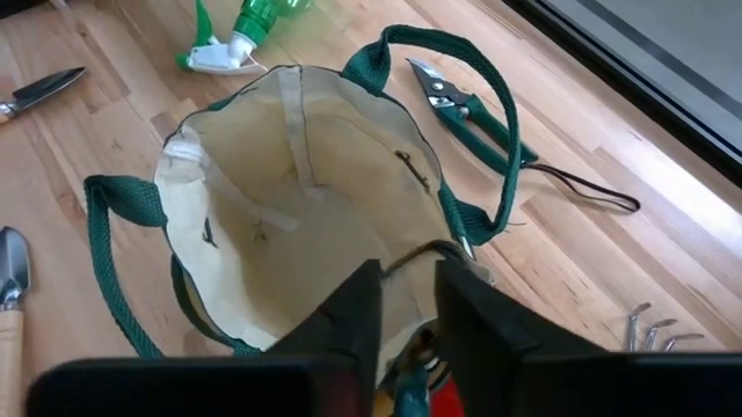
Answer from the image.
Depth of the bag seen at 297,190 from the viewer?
The depth is 0.299 metres.
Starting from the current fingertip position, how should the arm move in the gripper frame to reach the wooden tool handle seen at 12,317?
It needs 0.291 metres to the left, 0.122 metres down and 0.141 metres forward.
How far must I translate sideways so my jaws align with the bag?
0.075 metres to the left.
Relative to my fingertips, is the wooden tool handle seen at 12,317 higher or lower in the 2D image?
In the 2D image, the wooden tool handle seen at 12,317 appears lower than the fingertips.
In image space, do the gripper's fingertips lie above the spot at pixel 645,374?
Yes.
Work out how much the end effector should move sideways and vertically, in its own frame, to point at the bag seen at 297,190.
To center the bag seen at 297,190 on the tool axis, the gripper moves 0.075 metres to the left and 0.035 metres down.
